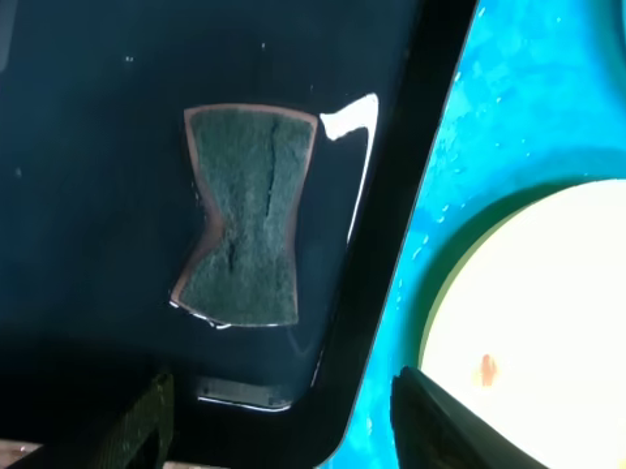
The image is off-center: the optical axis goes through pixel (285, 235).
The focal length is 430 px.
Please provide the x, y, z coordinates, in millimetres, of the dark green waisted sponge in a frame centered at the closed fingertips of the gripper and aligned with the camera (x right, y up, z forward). (-16, 43, 82)
